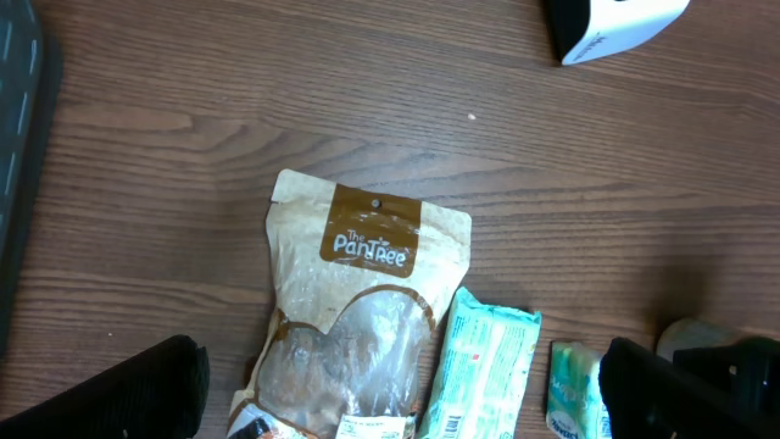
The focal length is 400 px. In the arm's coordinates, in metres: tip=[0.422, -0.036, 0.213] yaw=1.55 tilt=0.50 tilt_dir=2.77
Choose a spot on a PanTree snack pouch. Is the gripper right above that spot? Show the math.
PanTree snack pouch: at (372, 249)
Where the gripper would land: (340, 270)
Gap right in the picture ≈ 0.023 m
Gap up in the picture ≈ 0.014 m
Picture right, in the arm's axes = (cos(yaw), sin(yaw)) = (cos(1.55), sin(1.55)) = (0.021, 1.000)
Picture up, in the arm's axes = (-sin(yaw), cos(yaw)) = (-1.000, 0.021)
Move = gap right × picture right + gap up × picture up = 0.023 × (0.021, 1.000) + 0.014 × (-1.000, 0.021) = (-0.014, 0.023) m
New position = tip + move = (0.422, -0.036) + (-0.014, 0.023) = (0.408, -0.013) m
Distance to move = √((-0.014)² + 0.023²) = 0.027 m
Lined up (within 0.02 m)? 0.027 ≥ 0.02, so no
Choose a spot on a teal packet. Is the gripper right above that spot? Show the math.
Teal packet: at (491, 337)
Where the gripper would land: (340, 270)
Gap right in the picture ≈ 0.116 m
Gap up in the picture ≈ -0.053 m
Picture right, in the arm's axes = (cos(yaw), sin(yaw)) = (cos(1.55), sin(1.55)) = (0.021, 1.000)
Picture up, in the arm's axes = (-sin(yaw), cos(yaw)) = (-1.000, 0.021)
Move = gap right × picture right + gap up × picture up = 0.116 × (0.021, 1.000) + (-0.053) × (-1.000, 0.021) = (0.055, 0.115) m
New position = tip + move = (0.422, -0.036) + (0.055, 0.115) = (0.477, 0.079) m
Distance to move = √(0.055² + 0.115²) = 0.127 m
Lined up (within 0.02 m)? 0.127 ≥ 0.02, so no
